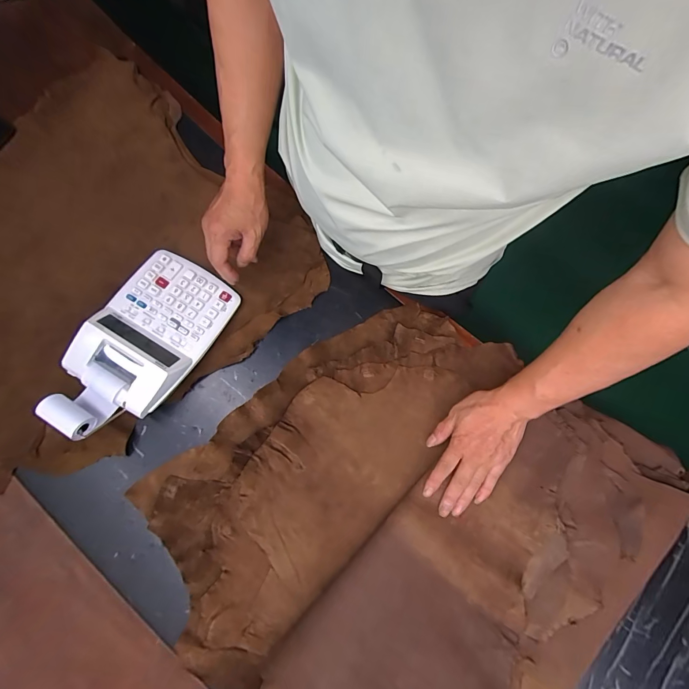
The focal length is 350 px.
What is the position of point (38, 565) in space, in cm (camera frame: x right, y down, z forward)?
(-41.2, 29.7, 47.5)

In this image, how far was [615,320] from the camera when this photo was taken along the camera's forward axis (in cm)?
31.7

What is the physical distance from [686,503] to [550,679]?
0.289m

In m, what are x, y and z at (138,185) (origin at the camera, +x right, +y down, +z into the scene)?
(-0.349, -0.270, 0.598)

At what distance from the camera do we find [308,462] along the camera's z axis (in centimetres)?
50.3

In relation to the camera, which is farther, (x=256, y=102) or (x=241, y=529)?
(x=241, y=529)

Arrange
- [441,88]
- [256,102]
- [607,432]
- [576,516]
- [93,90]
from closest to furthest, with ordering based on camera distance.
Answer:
1. [441,88]
2. [256,102]
3. [576,516]
4. [607,432]
5. [93,90]

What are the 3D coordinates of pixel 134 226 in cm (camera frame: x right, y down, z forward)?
(-34.6, -19.5, 58.2)

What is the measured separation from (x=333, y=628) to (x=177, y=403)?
366 millimetres

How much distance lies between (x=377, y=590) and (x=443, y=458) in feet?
0.600

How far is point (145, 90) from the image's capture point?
2.129 feet

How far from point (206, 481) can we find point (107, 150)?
0.591 meters

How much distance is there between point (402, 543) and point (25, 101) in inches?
39.56

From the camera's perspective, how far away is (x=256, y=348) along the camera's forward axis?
21.63 inches

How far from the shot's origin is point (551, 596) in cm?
43.5

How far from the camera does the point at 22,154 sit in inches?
25.05

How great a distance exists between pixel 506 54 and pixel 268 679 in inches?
24.40

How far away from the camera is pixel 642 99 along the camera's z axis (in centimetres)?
15.3

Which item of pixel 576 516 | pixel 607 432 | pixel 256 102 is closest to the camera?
pixel 256 102

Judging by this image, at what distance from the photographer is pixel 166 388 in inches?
19.33

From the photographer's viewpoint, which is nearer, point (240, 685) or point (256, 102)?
point (256, 102)

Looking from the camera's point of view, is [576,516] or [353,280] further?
[353,280]

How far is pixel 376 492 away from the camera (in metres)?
0.502
